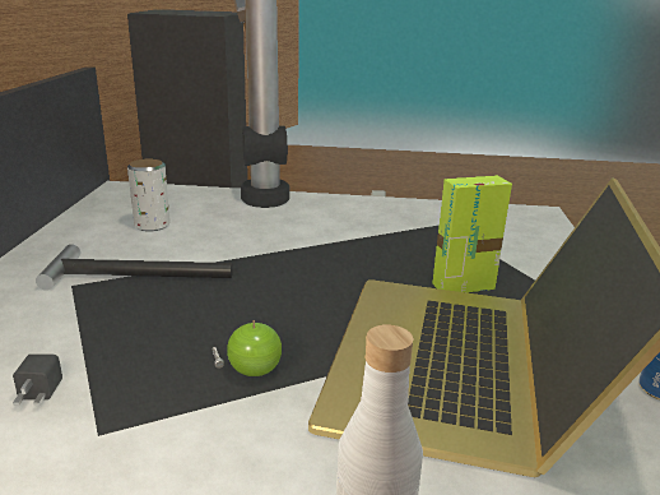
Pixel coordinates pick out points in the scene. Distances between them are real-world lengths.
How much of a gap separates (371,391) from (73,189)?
1020 millimetres

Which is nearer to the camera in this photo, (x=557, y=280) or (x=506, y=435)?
(x=506, y=435)

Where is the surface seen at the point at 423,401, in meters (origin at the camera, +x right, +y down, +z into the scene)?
(0.105, 0.172, 0.673)

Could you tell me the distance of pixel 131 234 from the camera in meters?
1.105

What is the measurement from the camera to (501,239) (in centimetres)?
91.1

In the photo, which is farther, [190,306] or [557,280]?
[190,306]

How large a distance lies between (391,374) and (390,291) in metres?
0.525

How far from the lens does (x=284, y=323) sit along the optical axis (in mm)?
836

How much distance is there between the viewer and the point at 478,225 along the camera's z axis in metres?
0.888

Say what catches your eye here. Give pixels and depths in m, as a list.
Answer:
- bottle [380, 456]: 0.398 m
- box [470, 232]: 0.890 m
- charger [37, 378]: 0.659 m
- laptop [521, 351]: 0.770 m

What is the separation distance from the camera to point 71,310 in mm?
851

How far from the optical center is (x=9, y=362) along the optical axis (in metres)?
0.734

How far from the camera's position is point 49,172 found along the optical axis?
3.709 ft

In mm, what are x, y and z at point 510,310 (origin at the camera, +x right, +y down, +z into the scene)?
(258, 90, 864)

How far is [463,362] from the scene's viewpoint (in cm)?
74.2

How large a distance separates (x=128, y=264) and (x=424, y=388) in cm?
50.8

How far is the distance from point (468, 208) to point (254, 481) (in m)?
0.491
